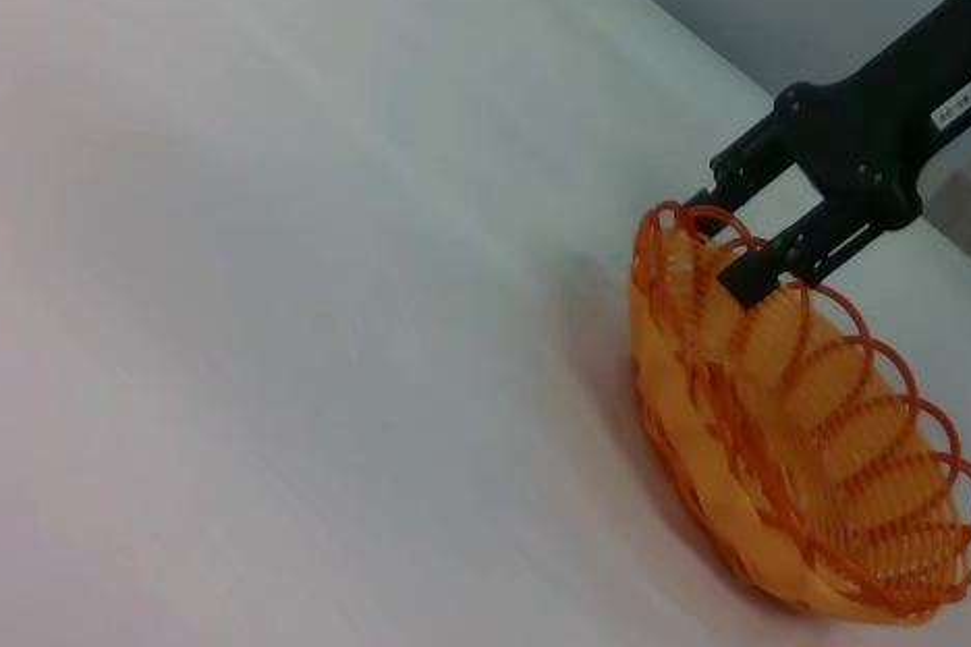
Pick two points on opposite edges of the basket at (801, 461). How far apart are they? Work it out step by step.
Physical span ≈ 16.1 cm
Edges: (639, 233), (933, 615)
Span in the image = √((933 − 639)² + (615 − 233)²) = 482 px
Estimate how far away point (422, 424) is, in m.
0.387
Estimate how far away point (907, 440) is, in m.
0.479
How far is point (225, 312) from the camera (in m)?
0.376
